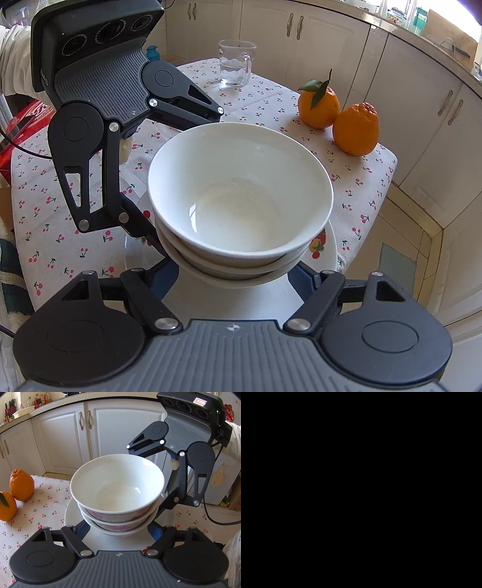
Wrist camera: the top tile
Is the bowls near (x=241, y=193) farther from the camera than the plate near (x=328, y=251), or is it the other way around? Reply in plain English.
In terms of distance to the camera, between the bowls near (x=241, y=193) and the plate near (x=328, y=251) the larger belongs to the plate.
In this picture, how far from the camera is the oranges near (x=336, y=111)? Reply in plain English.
The oranges near (x=336, y=111) lies at roughly 33.1 cm from the camera.
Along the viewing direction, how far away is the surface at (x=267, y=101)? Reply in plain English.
In this image, the depth of the surface at (x=267, y=101) is roughly 41.1 cm.
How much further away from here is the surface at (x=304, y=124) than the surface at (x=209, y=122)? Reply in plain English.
The front-to-back separation from the surface at (x=209, y=122) back to the surface at (x=304, y=124) is 18.8 cm.
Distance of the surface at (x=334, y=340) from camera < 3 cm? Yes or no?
No
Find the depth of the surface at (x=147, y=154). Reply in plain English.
The surface at (x=147, y=154) appears at a camera distance of 29.6 cm.
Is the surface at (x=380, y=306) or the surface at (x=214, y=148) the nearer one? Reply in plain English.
In the comparison between the surface at (x=380, y=306) and the surface at (x=214, y=148), the closer to the camera is the surface at (x=380, y=306).
